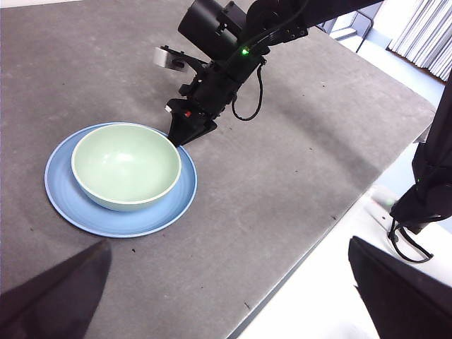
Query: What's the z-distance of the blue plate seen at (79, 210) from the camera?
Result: 42.2 centimetres
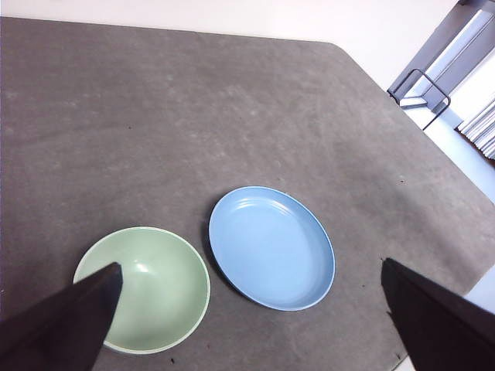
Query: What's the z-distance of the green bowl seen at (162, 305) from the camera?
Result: 40.5 centimetres
